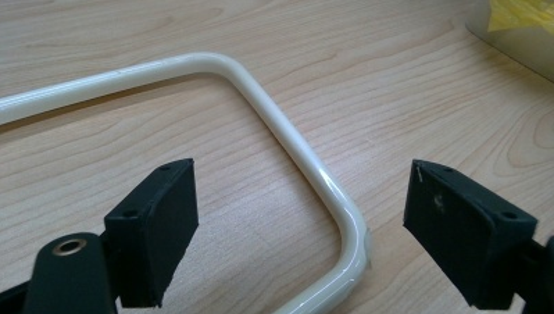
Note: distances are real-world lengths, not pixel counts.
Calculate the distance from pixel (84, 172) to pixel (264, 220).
Estimated: 9.1 centimetres.
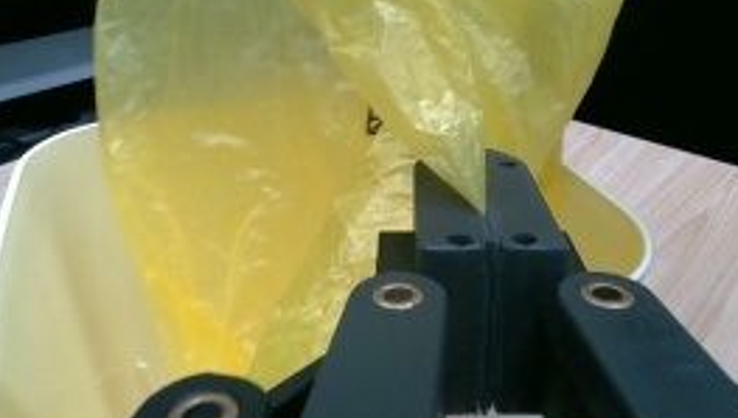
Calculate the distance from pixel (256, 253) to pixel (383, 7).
Estimated: 12.3 centimetres.
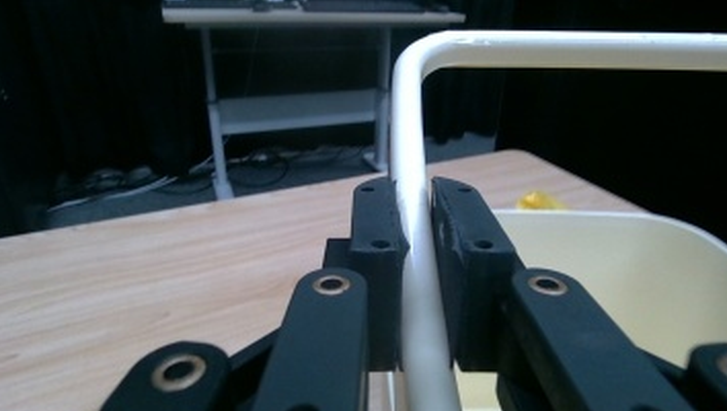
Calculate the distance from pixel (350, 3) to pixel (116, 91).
Estimated: 101.7 centimetres.
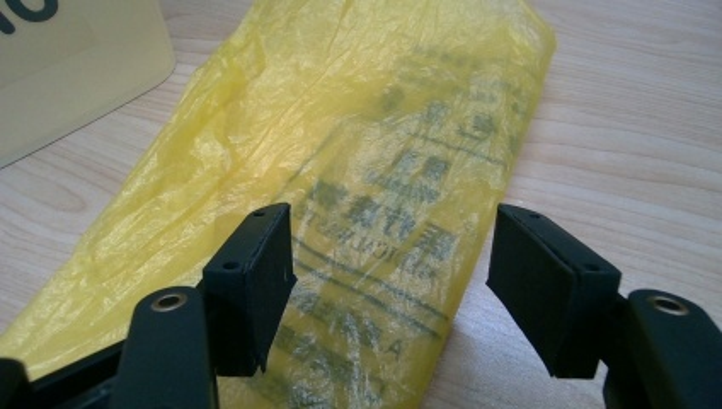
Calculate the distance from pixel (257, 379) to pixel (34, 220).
Estimated: 10.5 centimetres.
